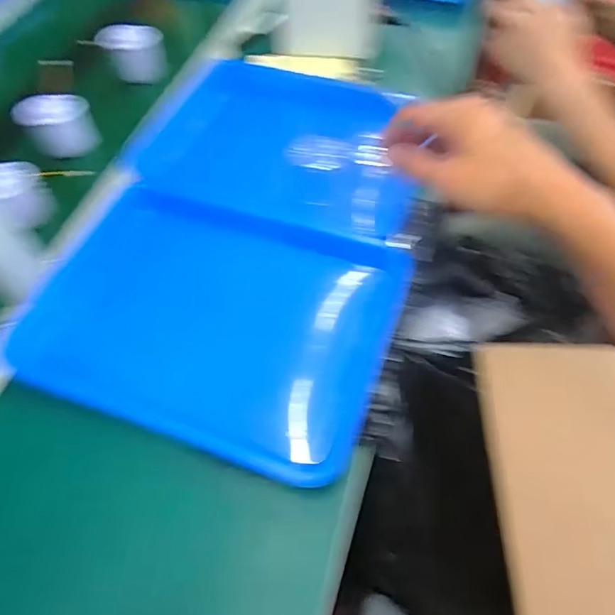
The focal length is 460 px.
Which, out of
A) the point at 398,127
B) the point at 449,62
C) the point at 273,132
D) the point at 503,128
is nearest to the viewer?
the point at 503,128

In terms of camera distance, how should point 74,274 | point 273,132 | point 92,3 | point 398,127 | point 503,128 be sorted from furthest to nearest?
point 92,3 → point 273,132 → point 74,274 → point 398,127 → point 503,128

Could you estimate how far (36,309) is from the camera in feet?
1.510

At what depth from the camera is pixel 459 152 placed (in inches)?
12.78

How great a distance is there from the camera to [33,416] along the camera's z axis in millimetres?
445

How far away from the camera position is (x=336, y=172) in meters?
0.535

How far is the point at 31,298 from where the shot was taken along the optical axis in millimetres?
461

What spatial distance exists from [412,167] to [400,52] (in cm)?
43.6

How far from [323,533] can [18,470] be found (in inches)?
11.35

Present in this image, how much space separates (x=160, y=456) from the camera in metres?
0.462

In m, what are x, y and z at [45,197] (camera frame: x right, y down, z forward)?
(-0.315, -0.133, 0.557)

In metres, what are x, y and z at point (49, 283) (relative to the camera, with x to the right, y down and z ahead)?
(-0.262, -0.024, 0.470)

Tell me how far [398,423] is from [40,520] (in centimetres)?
33.4

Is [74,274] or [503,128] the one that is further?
[74,274]

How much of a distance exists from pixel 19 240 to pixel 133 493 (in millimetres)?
299

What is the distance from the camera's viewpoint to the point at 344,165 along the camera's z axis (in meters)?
0.536

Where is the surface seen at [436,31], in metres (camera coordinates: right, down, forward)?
(0.191, -0.408, 0.684)

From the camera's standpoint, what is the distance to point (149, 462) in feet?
1.502

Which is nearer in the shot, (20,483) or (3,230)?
(20,483)

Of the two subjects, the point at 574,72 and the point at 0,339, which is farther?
the point at 574,72

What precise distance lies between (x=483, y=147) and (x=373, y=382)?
205 millimetres

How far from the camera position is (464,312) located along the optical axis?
0.581 meters

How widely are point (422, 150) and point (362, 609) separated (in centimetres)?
53.5
